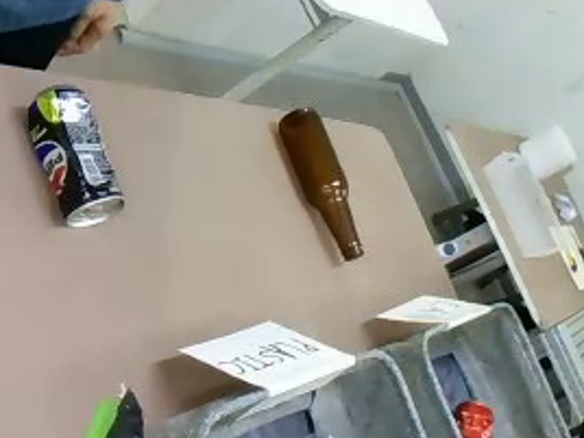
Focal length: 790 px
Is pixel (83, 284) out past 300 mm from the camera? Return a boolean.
true
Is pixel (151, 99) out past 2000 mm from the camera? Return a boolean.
false
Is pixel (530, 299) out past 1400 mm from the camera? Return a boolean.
true
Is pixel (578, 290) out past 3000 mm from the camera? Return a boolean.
false
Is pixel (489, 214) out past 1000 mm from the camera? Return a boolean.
true
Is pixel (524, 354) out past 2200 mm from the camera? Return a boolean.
false
